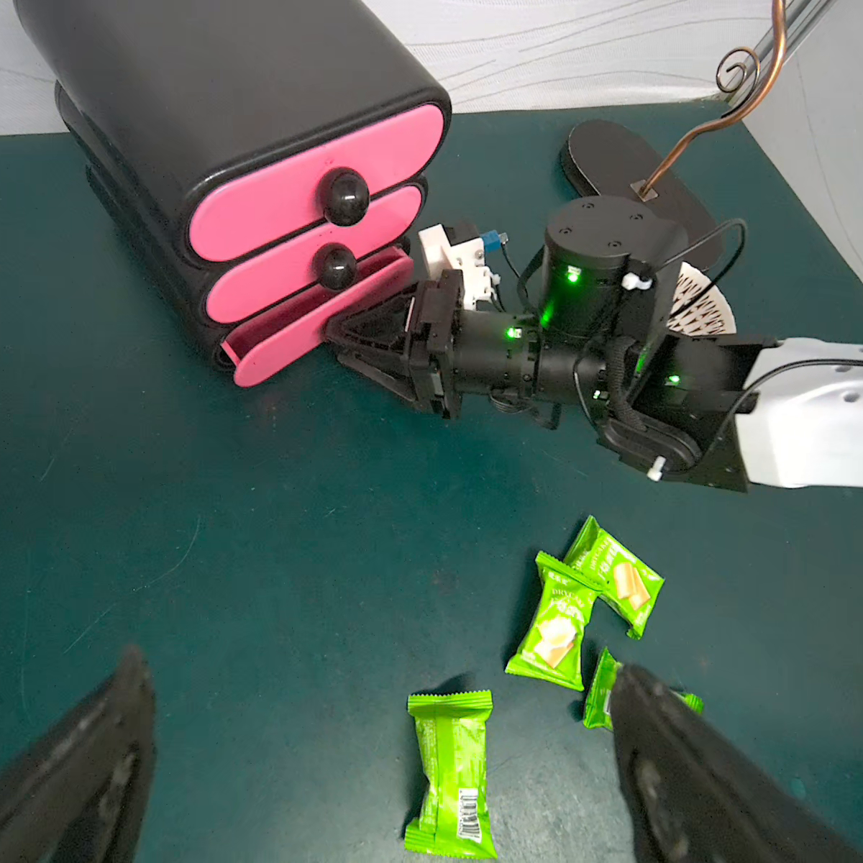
Getting the lowest drawer at (300, 335) to the cookies at (452, 772) means moving it which way on screen, right or left?
right
In the image, going from the cookies at (452, 772) to the lowest drawer at (300, 335), is the direction up or down?
up
